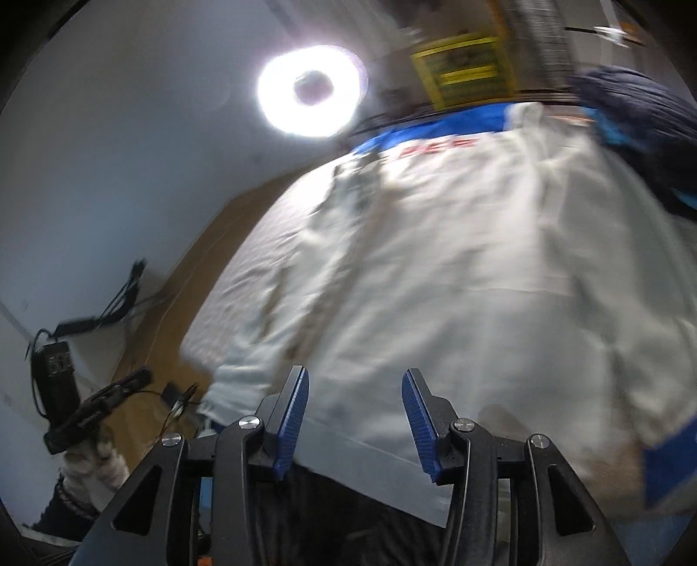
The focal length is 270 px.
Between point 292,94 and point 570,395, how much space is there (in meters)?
0.864

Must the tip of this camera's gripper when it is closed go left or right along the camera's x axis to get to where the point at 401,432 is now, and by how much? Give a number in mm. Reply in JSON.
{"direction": "right", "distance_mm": 37}

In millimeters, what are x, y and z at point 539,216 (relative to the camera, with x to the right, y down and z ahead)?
(190, -84, 210)

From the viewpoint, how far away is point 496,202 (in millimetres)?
248

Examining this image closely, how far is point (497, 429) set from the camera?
0.143 m

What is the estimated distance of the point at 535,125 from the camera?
282mm

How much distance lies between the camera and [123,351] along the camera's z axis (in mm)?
1583

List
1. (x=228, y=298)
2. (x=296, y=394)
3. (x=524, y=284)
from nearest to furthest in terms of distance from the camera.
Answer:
1. (x=296, y=394)
2. (x=524, y=284)
3. (x=228, y=298)

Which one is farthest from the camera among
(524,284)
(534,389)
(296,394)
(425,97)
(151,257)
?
(151,257)

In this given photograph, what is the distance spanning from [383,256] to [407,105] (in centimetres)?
106.6

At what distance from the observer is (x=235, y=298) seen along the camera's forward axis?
1.493 ft

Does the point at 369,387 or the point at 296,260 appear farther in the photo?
the point at 296,260

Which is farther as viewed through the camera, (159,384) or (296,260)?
(159,384)

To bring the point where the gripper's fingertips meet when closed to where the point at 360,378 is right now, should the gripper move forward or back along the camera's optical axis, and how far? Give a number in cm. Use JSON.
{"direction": "forward", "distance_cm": 9.1}

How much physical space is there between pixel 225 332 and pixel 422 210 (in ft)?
1.168

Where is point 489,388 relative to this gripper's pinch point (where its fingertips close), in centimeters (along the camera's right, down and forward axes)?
(9.3, 2.2, 2.6)

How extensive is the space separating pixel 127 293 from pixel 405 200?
198.4 cm

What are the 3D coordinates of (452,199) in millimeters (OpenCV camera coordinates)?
(123, -120, 286)

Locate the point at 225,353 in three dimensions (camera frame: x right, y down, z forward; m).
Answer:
(-0.186, 0.080, 0.373)

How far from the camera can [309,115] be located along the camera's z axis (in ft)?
2.143

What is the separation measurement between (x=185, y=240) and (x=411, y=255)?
2.467 meters

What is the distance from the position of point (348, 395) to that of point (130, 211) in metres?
2.455

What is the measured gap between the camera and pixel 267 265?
0.449 meters

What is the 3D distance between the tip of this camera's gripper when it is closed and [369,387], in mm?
90

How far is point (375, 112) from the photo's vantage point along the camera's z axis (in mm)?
1033

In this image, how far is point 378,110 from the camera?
102.2 centimetres

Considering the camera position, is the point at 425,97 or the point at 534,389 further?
the point at 425,97
